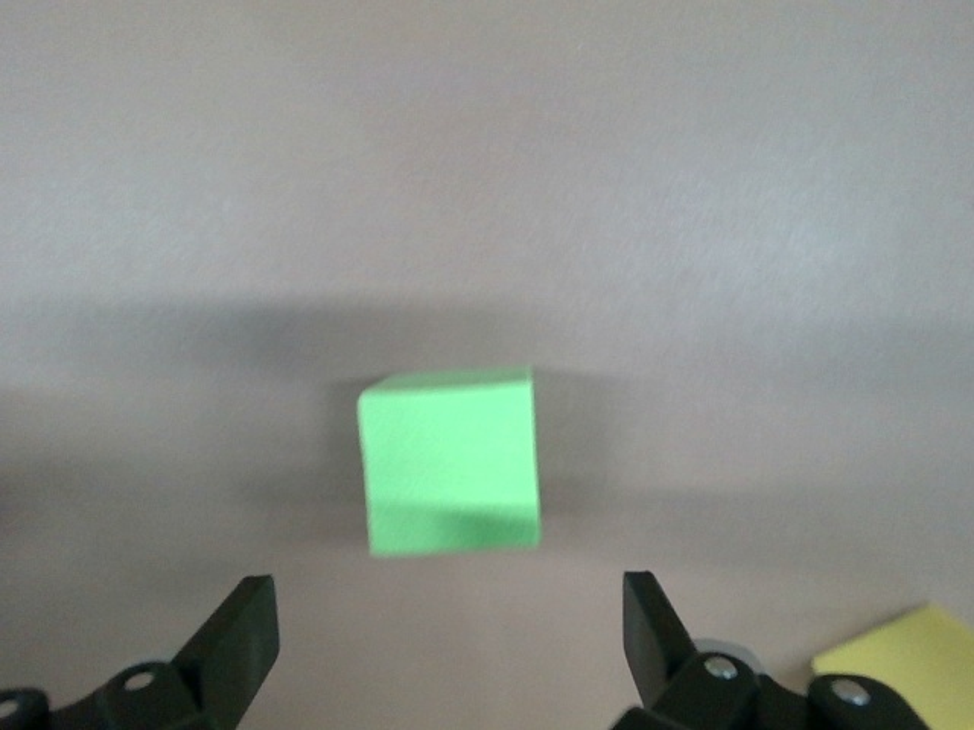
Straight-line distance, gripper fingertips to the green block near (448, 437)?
Something like 5.0 cm.

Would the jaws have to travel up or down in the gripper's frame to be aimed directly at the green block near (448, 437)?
It's up in the gripper's frame.

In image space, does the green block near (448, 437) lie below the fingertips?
No.

